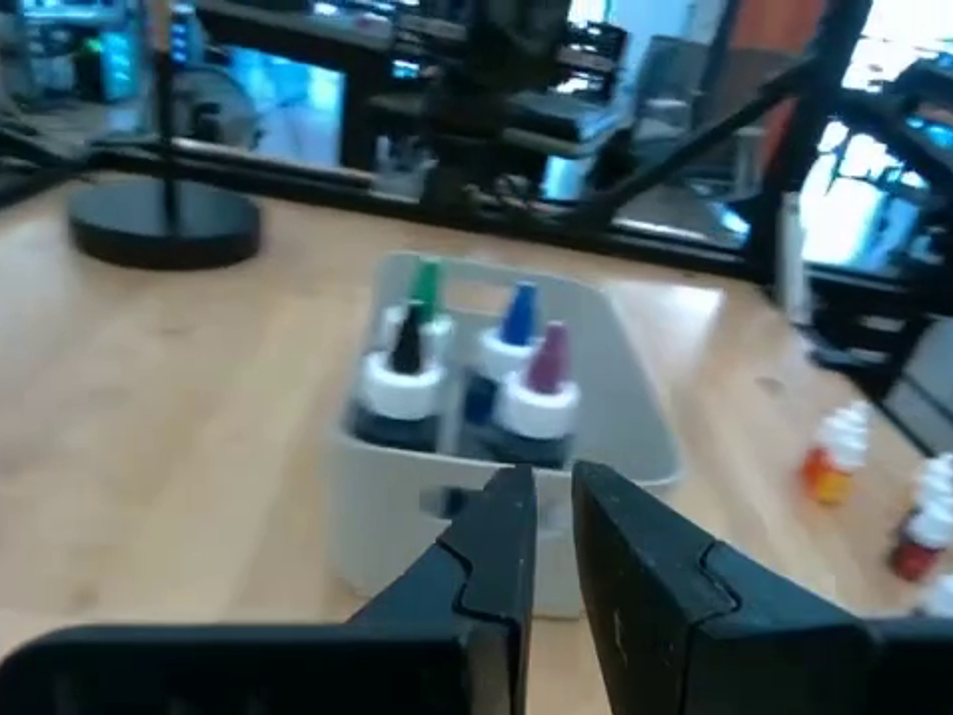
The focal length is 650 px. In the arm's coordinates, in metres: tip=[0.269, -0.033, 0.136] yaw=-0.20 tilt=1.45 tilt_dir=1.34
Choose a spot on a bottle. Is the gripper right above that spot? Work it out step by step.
Bottle: at (396, 402)
Where the gripper would land: below the picture
Gap right in the picture ≈ -0.032 m
Gap up in the picture ≈ 0.112 m
Picture right, in the arm's axes = (cos(yaw), sin(yaw)) = (cos(-0.20), sin(-0.20)) = (0.980, -0.199)
Picture up, in the arm's axes = (-sin(yaw), cos(yaw)) = (0.199, 0.980)
Move = gap right · picture right + gap up · picture up = -0.032 · (0.980, -0.199) + 0.112 · (0.199, 0.980) = (-0.009, 0.116) m
Goal = tip + move = (0.269, -0.033) + (-0.009, 0.116) = (0.260, 0.083) m
Distance to move = √((-0.009)² + 0.116²) = 0.116 m
Lined up (within 0.02 m)? 0.116 ≥ 0.02, so no
